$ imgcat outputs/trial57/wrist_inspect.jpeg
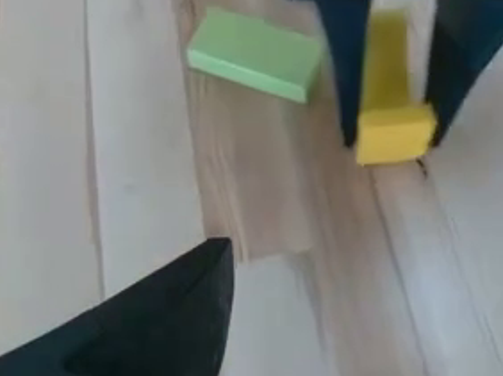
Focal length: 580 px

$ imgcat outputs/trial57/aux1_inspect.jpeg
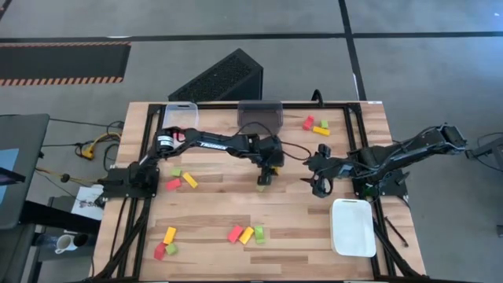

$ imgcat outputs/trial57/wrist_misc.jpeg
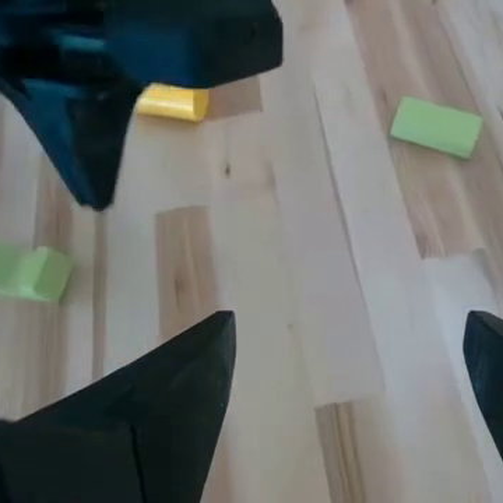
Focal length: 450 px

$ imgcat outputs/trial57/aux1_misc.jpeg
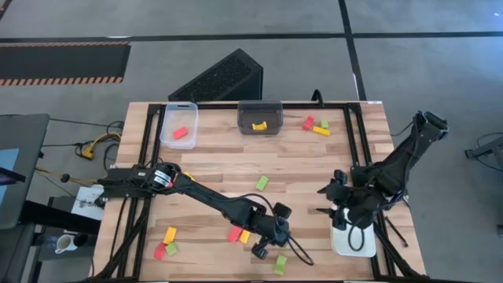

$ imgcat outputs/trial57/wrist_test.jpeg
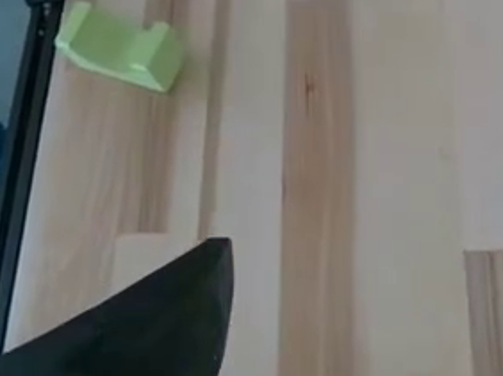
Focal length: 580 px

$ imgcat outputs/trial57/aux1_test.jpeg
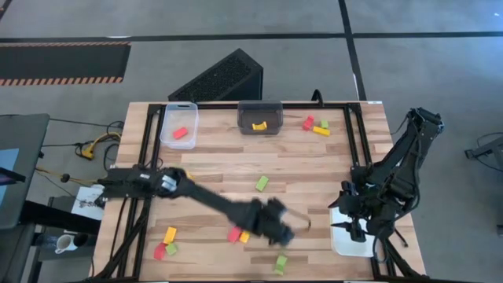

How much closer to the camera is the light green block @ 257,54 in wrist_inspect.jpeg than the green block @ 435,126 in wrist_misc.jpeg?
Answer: 5.7 centimeters
